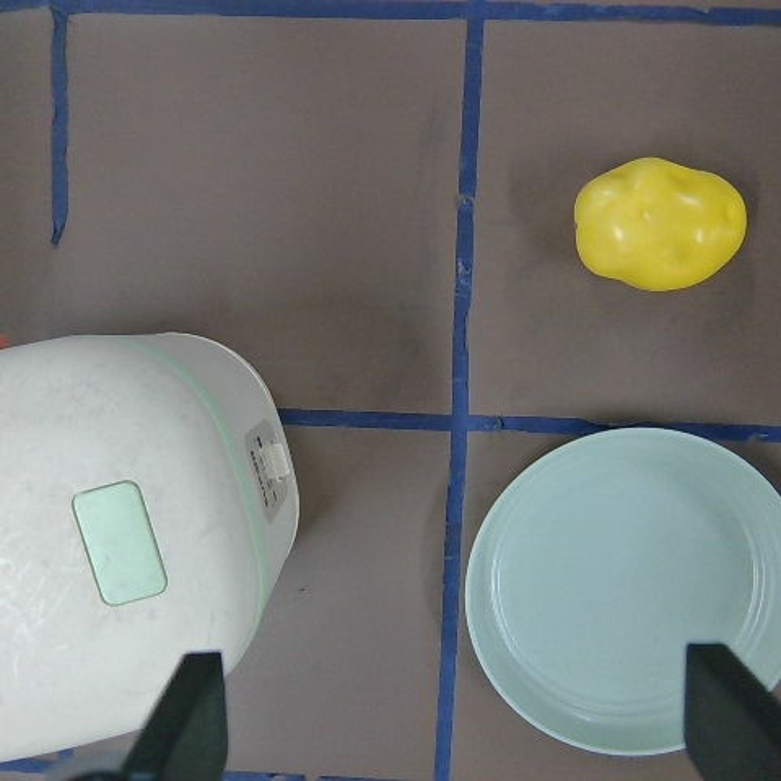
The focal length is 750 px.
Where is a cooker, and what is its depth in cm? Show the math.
Location: (65, 552)
Edges: (85, 335), (85, 744)
Size in the image = 744 - 335 = 409 px
True size ≈ 16.5 cm
Distance = focal length * true size / size in the image = 750 * 16.5 / 409 = 30.3 cm
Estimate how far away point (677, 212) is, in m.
0.397
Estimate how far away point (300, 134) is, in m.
0.445
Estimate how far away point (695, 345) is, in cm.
45.0
